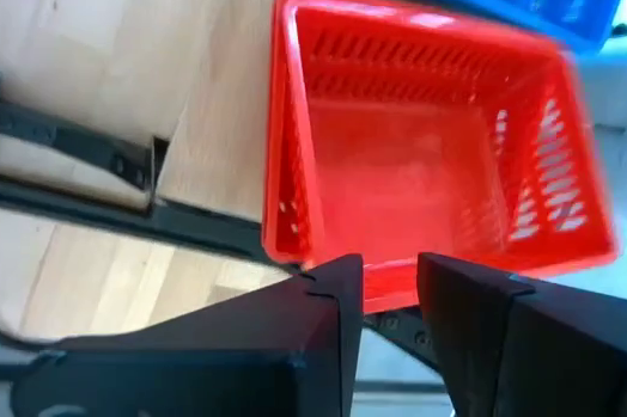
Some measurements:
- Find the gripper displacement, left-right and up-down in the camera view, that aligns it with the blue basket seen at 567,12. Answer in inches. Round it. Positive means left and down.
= -5, -3
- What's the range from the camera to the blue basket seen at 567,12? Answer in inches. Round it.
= 9
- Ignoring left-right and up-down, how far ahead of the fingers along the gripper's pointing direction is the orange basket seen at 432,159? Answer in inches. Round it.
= 6
